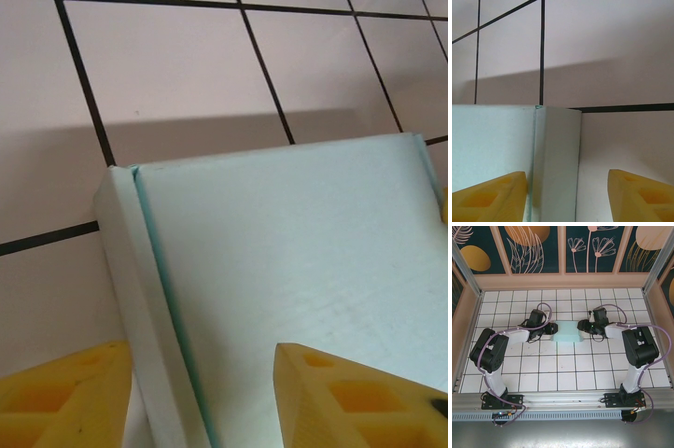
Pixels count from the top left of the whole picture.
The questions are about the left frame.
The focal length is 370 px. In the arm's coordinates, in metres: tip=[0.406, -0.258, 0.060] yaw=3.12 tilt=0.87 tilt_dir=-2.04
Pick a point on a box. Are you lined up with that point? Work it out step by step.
Box: pixel (301, 271)
Going straight down, the gripper lands at: (190, 359)
Error right in the image ≈ 0.040 m
Error up in the image ≈ 0.028 m
Image right, in the arm's axes = (cos(yaw), sin(yaw)) = (cos(3.12), sin(3.12)) = (-1.000, 0.022)
Image up, in the arm's axes = (-sin(yaw), cos(yaw)) = (-0.022, -1.000)
Move = error right · image right + error up · image up = 0.040 · (-1.000, 0.022) + 0.028 · (-0.022, -1.000) = (-0.041, -0.027) m
Target = tip + move = (0.406, -0.258) + (-0.041, -0.027) = (0.365, -0.285) m
Distance to move = √((-0.041)² + (-0.027)²) = 0.049 m
Lined up (within 0.02 m)? 0.049 ≥ 0.02, so no
